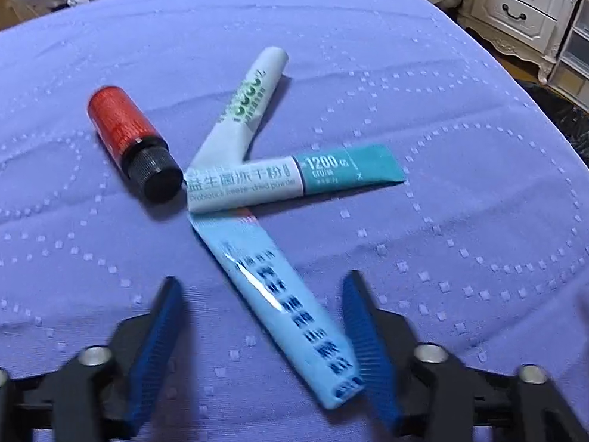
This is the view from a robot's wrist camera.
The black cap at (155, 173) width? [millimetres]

roughly 19 mm

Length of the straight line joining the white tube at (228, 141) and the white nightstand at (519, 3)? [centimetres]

roughly 174.9 cm

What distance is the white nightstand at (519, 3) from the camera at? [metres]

roughly 1.167 m

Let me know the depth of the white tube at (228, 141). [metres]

roughly 0.164 m

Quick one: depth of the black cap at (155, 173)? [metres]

roughly 0.141 m

